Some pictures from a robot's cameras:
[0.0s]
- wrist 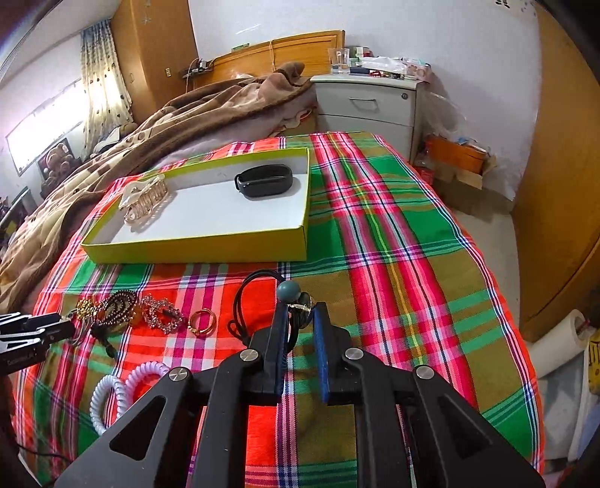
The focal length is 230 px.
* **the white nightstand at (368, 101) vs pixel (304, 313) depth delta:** 54.2 centimetres
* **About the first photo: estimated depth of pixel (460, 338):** 11.7 centimetres
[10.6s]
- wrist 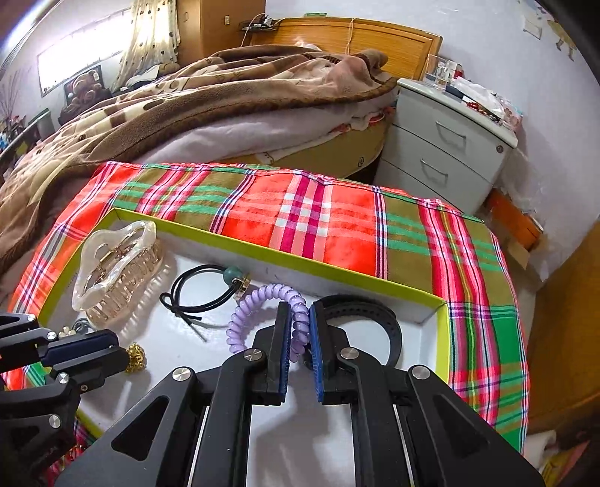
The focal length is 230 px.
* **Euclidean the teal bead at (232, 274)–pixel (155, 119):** 43.1 centimetres
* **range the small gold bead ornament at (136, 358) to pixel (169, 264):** 7.8 centimetres
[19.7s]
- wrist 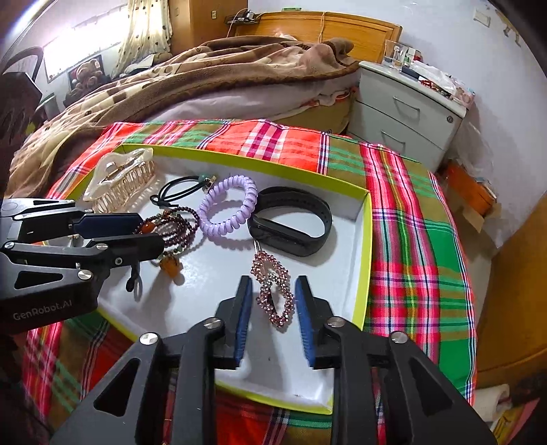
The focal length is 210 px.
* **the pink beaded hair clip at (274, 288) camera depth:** 13.4 centimetres
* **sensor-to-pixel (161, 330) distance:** 11.2 centimetres
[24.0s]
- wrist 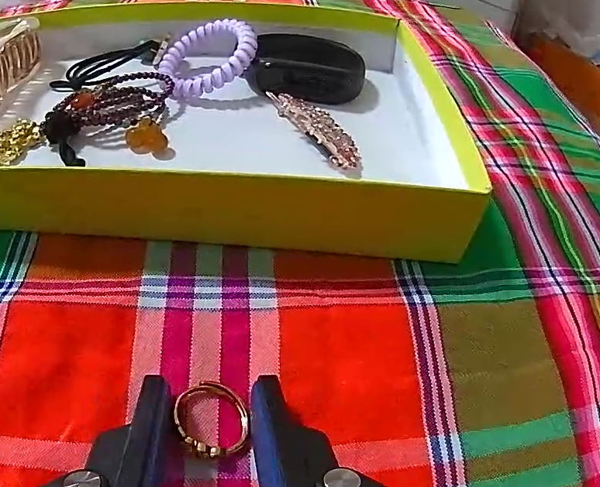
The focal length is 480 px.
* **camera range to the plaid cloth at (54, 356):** 12.3 centimetres
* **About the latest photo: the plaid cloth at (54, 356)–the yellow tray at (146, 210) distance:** 5.4 centimetres
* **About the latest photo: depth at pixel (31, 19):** 21.7 centimetres
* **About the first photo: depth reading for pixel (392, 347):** 12.4 centimetres
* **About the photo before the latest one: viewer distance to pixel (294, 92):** 51.4 centimetres
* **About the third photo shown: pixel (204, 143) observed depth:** 21.9 centimetres
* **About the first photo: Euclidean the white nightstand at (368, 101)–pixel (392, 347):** 82.2 centimetres
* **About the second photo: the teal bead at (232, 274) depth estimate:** 15.0 centimetres
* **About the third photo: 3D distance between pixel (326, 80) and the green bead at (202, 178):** 62.5 centimetres
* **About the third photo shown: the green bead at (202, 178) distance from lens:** 18.2 centimetres
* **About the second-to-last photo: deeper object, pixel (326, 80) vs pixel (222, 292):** pixel (326, 80)
